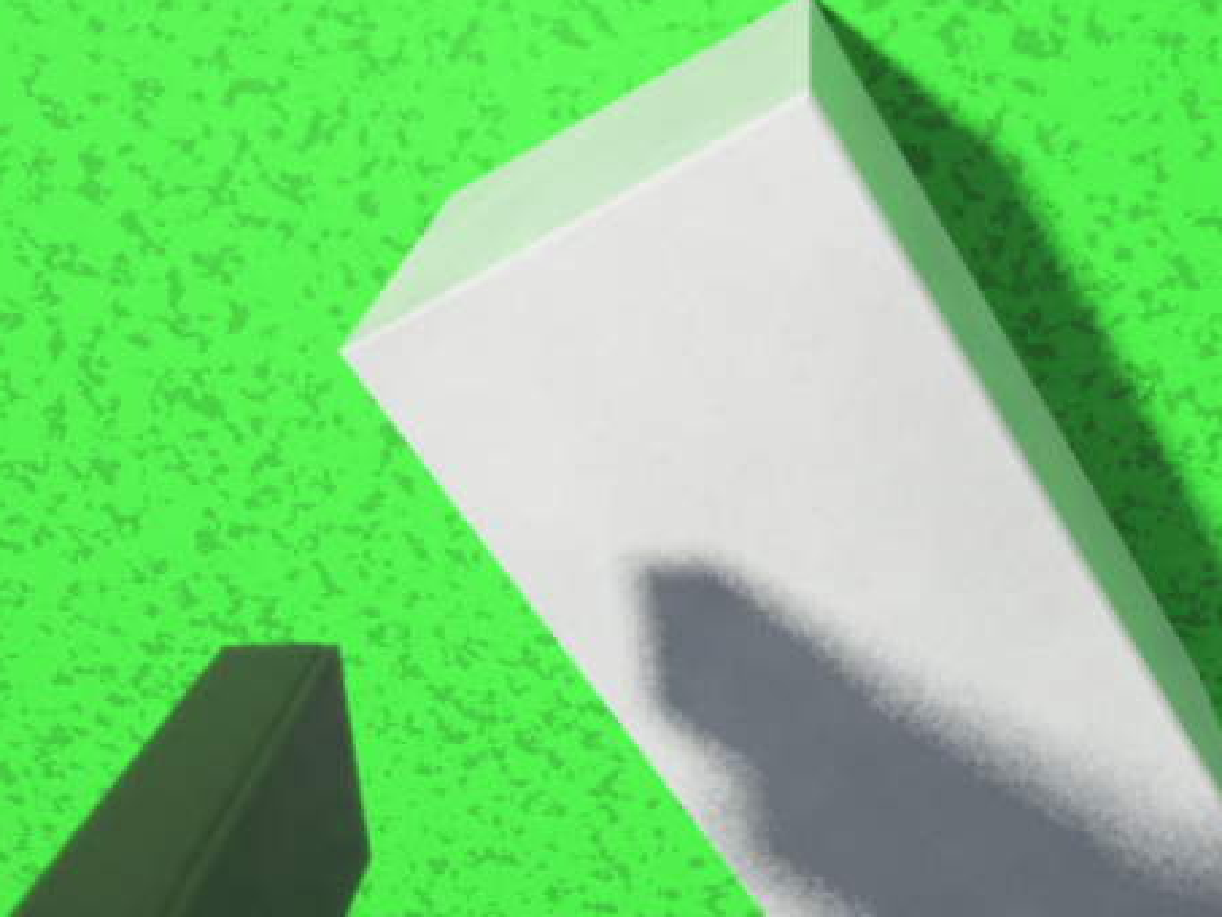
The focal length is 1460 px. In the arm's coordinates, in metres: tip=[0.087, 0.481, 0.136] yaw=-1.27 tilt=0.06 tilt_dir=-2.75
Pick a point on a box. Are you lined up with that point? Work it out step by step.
Box: at (807, 511)
Going straight down, the gripper lands at: (836, 443)
Error right in the image ≈ -0.004 m
Error up in the image ≈ -0.009 m
Image right, in the arm's axes = (cos(yaw), sin(yaw)) = (cos(-1.27), sin(-1.27)) = (0.296, -0.955)
Image up, in the arm's axes = (-sin(yaw), cos(yaw)) = (0.955, 0.296)
Move = error right · image right + error up · image up = -0.004 · (0.296, -0.955) + (-0.009) · (0.955, 0.296) = (-0.010, 0.001) m
Goal = tip + move = (0.087, 0.481) + (-0.010, 0.001) = (0.077, 0.482) m
Length of the move = √((-0.010)² + 0.001²) = 0.010 m
Lined up (within 0.02 m)? 0.010 < 0.02, so yes
